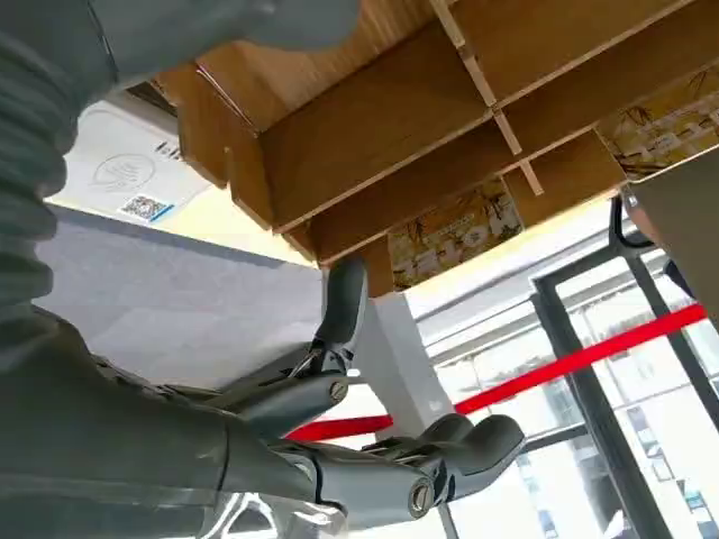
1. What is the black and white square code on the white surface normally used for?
It is normally scanned with a camera or phone to open a link or read information.
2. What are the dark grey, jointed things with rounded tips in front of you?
They are the fingers of a robotic hand.
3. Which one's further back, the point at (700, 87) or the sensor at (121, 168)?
sensor at (121, 168)
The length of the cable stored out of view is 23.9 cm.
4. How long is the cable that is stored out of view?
The cable is 23.9 cm long.
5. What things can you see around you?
Robot fingers, brown wooden-looking panels, a red strip, windows, a white item with a QR code
